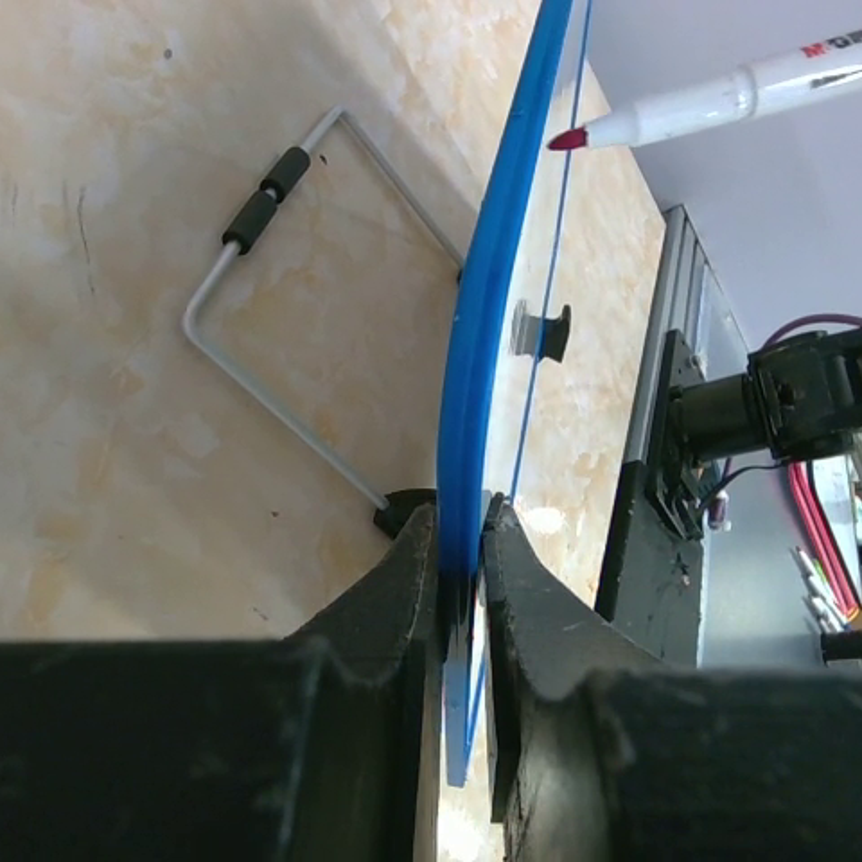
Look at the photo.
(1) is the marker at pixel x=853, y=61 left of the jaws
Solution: no
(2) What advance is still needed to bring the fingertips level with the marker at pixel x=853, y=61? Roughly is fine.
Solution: 0.05m
